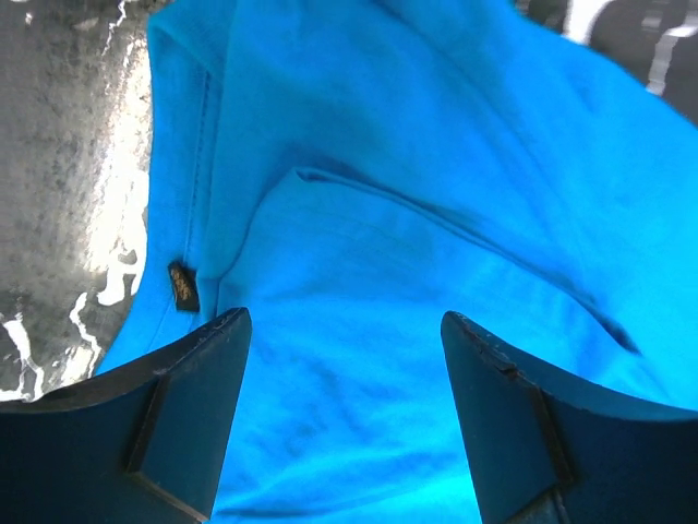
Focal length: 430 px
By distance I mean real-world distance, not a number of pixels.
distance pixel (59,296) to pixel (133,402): 10 centimeters
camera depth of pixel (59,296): 15 centimeters
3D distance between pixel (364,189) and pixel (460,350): 6 centimeters
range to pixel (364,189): 14 centimeters
